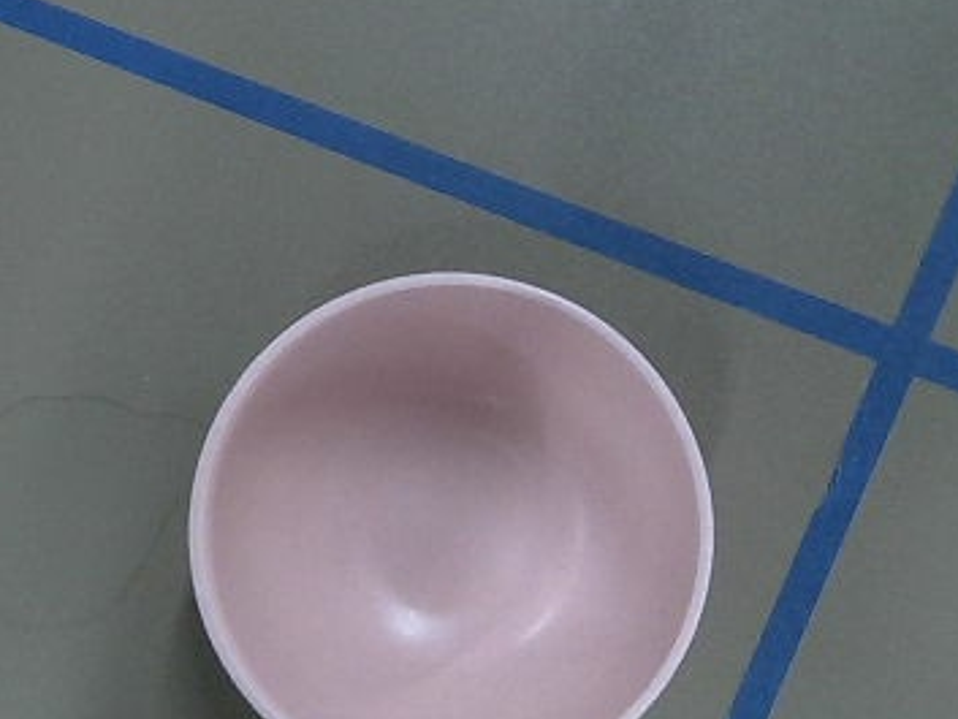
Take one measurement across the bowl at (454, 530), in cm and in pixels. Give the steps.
Physical span: about 12.6 cm
Edge pixels: (191, 534), (712, 534)
Apparent span = 712 - 191 = 521 px
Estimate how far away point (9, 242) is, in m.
0.360
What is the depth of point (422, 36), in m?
0.350
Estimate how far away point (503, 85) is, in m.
0.349
